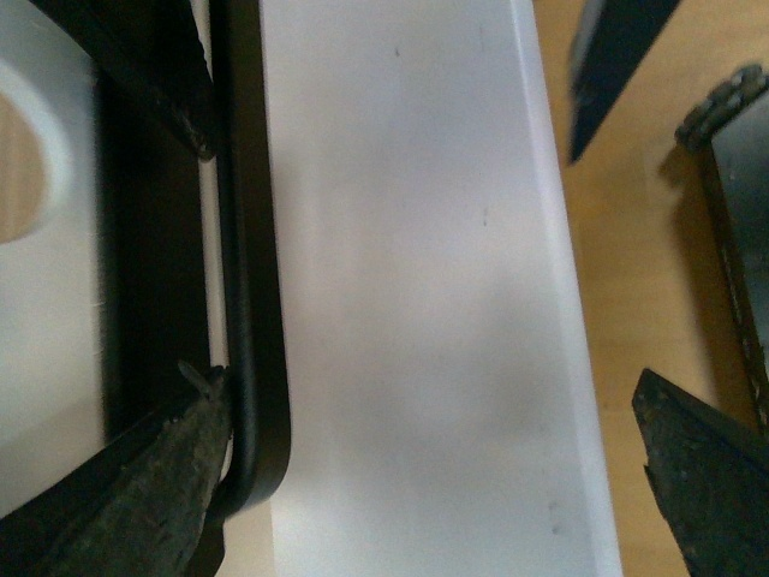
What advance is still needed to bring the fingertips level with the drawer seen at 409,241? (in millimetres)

166 mm

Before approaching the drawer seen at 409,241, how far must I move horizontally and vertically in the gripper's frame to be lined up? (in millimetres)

right by 5 mm, down by 37 mm

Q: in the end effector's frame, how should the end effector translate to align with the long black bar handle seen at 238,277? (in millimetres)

left by 37 mm, up by 25 mm

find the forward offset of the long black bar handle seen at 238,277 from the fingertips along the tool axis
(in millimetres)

6 mm

